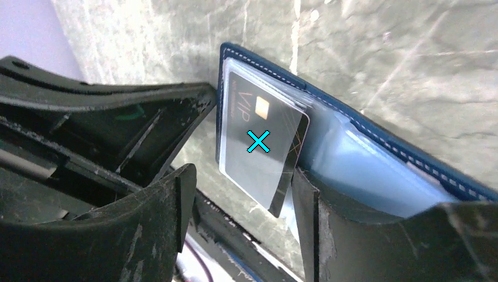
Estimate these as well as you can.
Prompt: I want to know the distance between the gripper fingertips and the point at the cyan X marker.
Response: 2 cm

